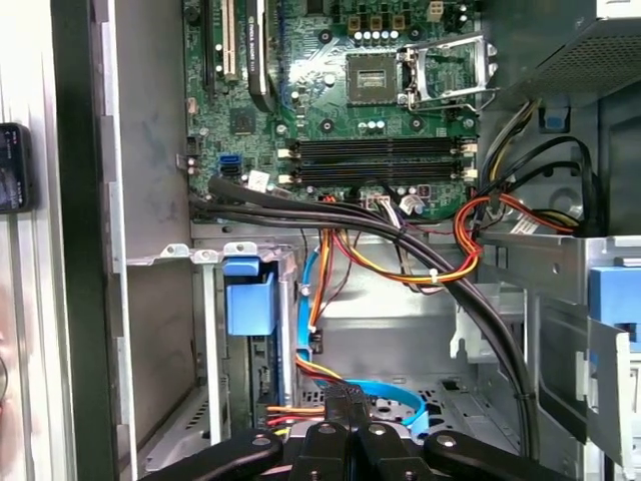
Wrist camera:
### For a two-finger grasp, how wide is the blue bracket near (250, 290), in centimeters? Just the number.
2.5

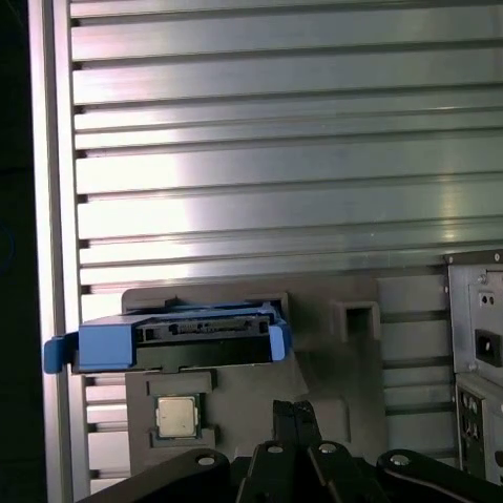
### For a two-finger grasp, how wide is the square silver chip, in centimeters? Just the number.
3.4

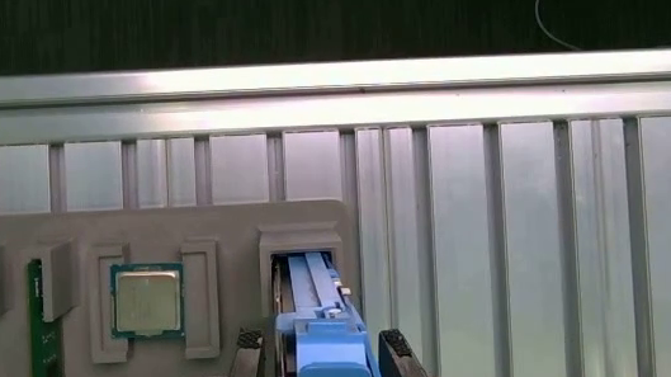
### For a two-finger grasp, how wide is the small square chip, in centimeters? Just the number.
3.4

